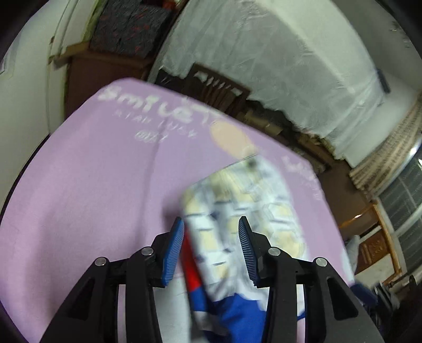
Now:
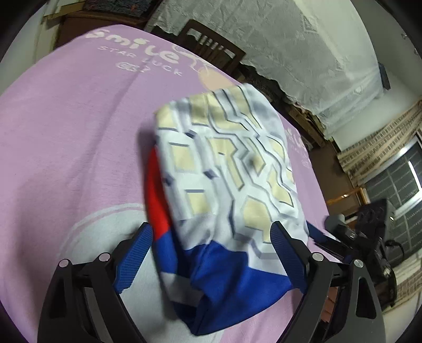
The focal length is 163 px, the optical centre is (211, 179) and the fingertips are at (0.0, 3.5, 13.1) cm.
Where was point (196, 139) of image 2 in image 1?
[218, 220]
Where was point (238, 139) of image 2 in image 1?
[250, 212]
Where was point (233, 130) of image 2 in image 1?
[247, 203]
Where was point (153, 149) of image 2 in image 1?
[185, 234]
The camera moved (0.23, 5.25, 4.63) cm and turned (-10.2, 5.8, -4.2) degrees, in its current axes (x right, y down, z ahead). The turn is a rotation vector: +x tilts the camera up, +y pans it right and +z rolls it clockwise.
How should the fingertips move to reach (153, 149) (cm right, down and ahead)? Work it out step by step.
Match in image 1: (185, 234)
Lens distortion: too large to triangulate
Estimated depth ≈ 14.1 cm
Right of the camera ≈ -5.3 cm
Down from the camera ≈ -2.7 cm
From the fingertips = (right, down, depth) − fingertips = (-5.3, -2.7, 14.1) − (0.0, 3.5, 13.1) = (-5.3, -6.2, 1.0) cm
If I closed now, would that point be between the fingertips? no
